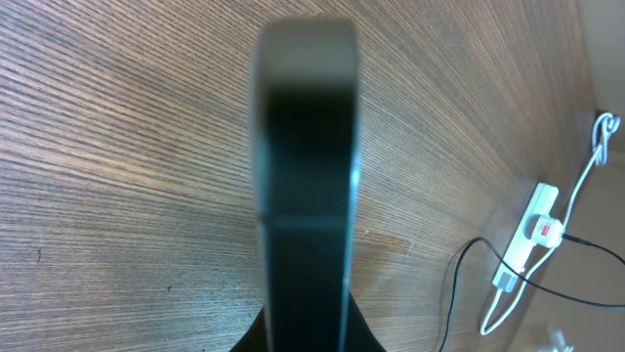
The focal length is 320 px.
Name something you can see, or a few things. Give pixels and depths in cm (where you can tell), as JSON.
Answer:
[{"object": "socket", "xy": [536, 203], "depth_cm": 56.2}, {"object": "black cable", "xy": [455, 281]}, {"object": "phone", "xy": [305, 167], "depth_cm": 4.6}]

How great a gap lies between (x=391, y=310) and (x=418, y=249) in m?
0.074

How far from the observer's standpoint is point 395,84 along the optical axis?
0.247 meters

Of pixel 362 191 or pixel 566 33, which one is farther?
pixel 566 33

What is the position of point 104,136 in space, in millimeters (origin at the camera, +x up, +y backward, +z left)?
(18, -138, 91)

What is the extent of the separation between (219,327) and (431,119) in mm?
243

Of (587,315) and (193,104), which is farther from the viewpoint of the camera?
(587,315)

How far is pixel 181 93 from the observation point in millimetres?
152

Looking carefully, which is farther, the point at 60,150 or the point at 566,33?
the point at 566,33

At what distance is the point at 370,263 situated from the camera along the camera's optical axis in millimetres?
297

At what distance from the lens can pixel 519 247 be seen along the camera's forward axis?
1.824 ft

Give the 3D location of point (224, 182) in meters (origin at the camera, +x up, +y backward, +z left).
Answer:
(-0.003, -0.180, 0.050)

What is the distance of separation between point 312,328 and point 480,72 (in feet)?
1.131

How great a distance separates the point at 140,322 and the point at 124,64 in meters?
0.134

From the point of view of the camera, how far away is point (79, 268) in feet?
0.480

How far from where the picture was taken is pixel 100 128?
0.445 ft

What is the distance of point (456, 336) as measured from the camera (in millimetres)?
531

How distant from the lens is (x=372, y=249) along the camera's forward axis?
0.293 meters
